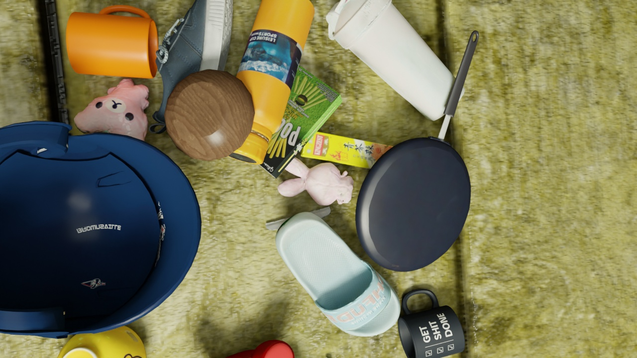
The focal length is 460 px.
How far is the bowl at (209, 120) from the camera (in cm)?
56.0
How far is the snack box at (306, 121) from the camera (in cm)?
65.4
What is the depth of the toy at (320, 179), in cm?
67.2
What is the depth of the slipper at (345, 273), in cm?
65.1
